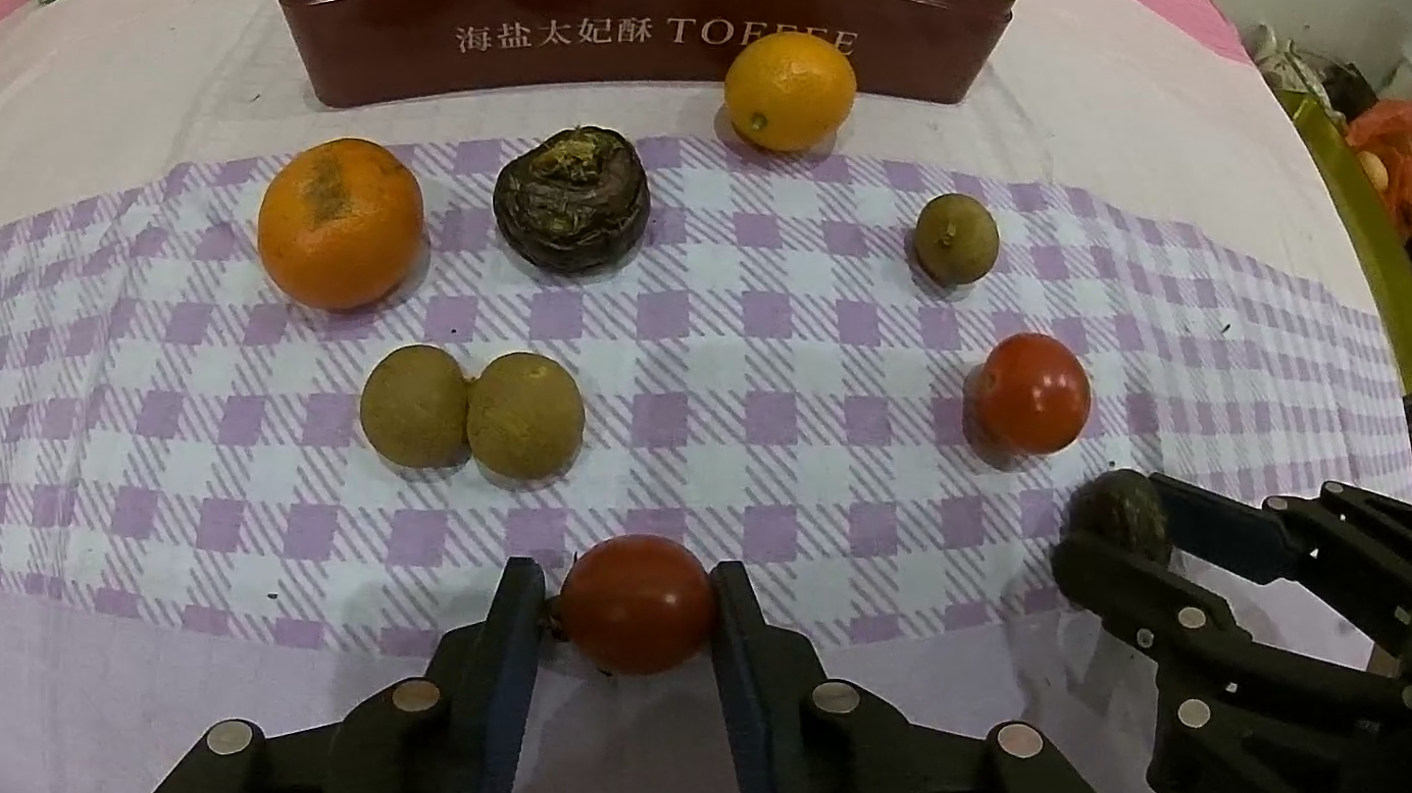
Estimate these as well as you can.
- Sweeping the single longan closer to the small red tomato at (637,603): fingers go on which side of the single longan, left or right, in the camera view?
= right
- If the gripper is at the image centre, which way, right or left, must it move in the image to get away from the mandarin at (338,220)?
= right
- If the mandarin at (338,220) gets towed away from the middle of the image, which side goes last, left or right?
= right
